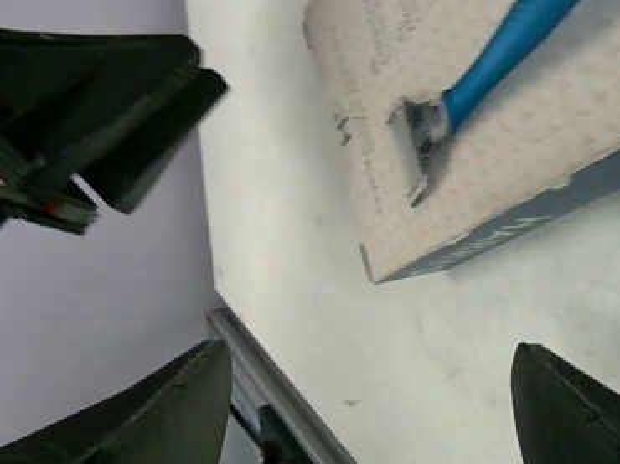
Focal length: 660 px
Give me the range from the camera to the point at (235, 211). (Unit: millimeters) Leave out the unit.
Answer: 560
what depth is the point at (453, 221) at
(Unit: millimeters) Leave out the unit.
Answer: 185
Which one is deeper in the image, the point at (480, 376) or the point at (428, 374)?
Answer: point at (428, 374)
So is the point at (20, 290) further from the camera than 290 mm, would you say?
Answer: Yes
